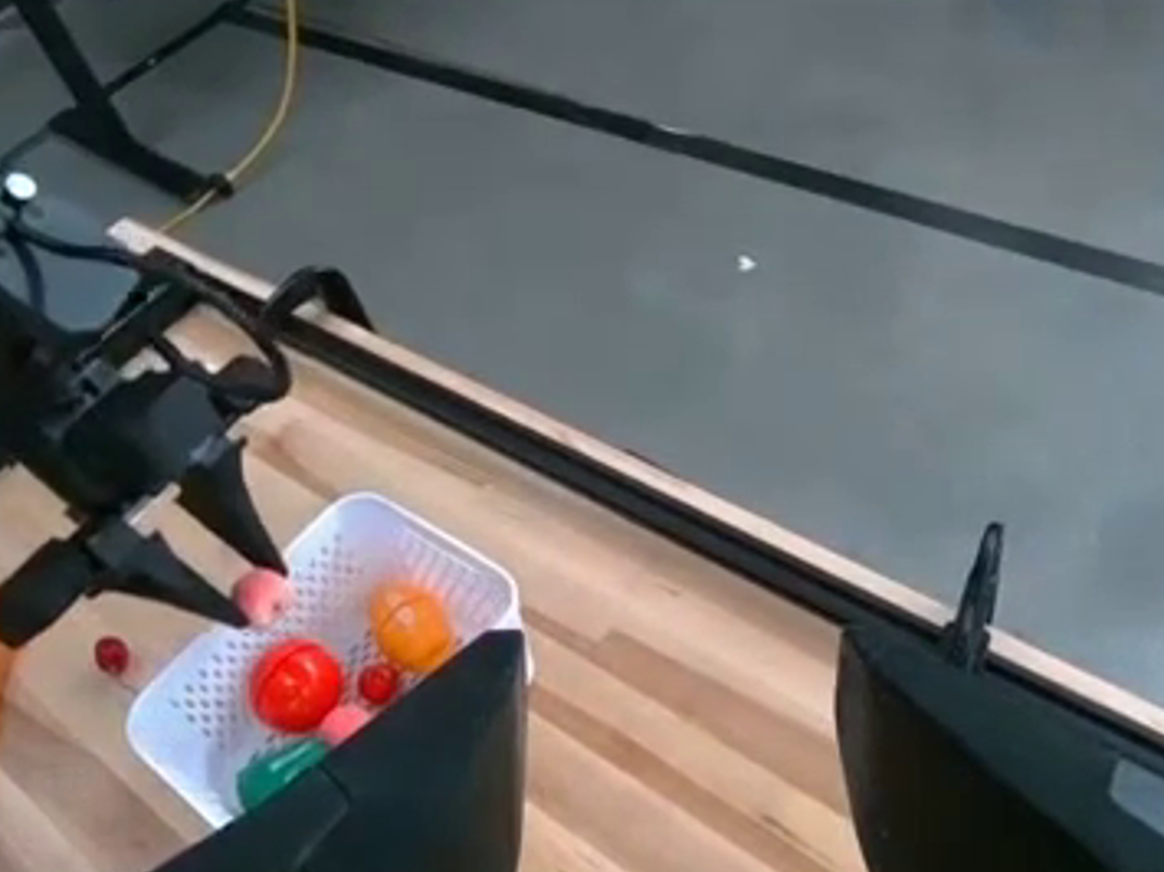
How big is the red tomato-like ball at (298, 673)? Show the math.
True size ≈ 5.3 cm
Endpoints: (298, 640), (298, 732)
Size in pixels = 732 - 640 = 92 px
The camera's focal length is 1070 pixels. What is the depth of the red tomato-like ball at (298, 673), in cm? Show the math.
Distance from the camera = focal length × true size / size in pixels = 1070 × 5.3 / 92 = 61.6 cm
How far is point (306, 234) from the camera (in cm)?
248.6
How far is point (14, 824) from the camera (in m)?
0.645
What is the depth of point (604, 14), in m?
2.868
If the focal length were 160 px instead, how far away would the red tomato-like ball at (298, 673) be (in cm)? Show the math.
Distance from the camera = focal length × true size / size in pixels = 160 × 5.3 / 92 = 9.2 cm
